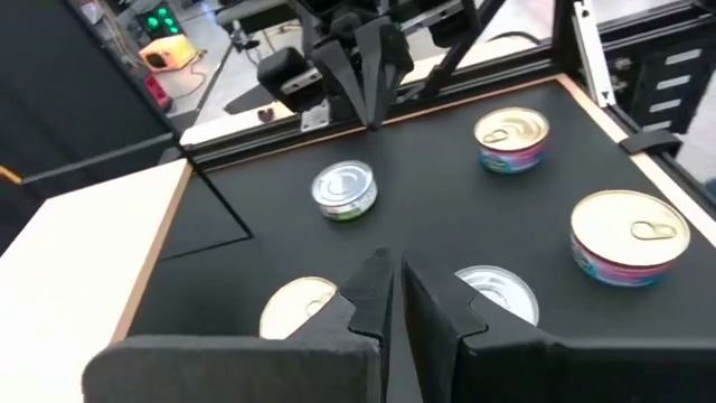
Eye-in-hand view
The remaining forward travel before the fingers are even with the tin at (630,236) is 20 cm.
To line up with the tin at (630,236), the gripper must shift right.
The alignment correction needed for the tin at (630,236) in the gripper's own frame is 24 cm to the right and 8 cm down.
